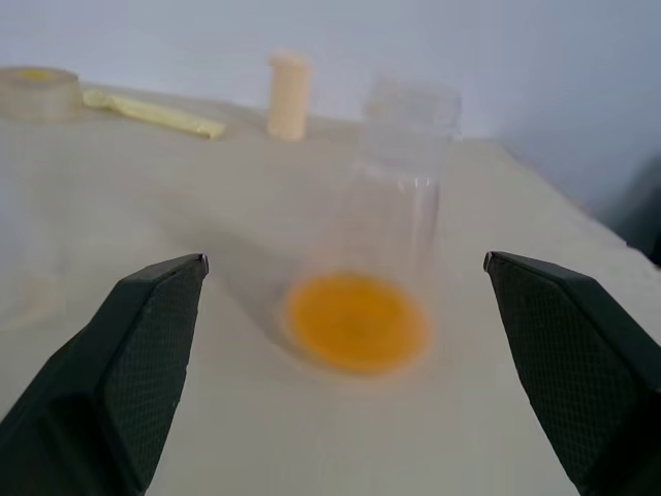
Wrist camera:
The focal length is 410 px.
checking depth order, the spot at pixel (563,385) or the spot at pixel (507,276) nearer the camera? the spot at pixel (563,385)
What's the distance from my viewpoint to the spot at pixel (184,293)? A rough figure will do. about 87 millimeters
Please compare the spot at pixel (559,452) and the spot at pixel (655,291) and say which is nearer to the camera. the spot at pixel (559,452)
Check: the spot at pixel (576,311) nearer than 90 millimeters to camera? yes
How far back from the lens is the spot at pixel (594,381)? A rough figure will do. about 64 millimeters
